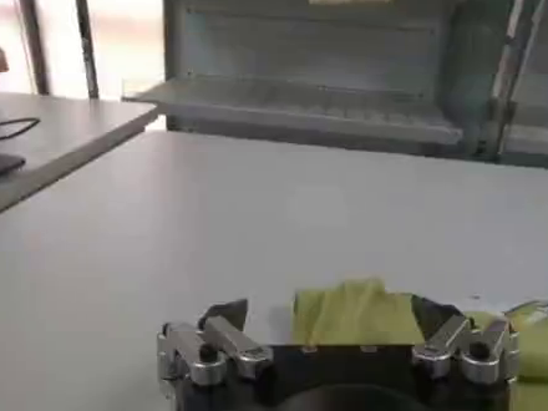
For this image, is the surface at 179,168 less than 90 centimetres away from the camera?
yes
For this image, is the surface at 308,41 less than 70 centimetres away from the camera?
no
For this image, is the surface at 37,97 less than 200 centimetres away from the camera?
yes
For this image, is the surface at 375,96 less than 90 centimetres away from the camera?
no
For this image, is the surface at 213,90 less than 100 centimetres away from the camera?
no
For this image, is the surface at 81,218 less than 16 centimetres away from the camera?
no
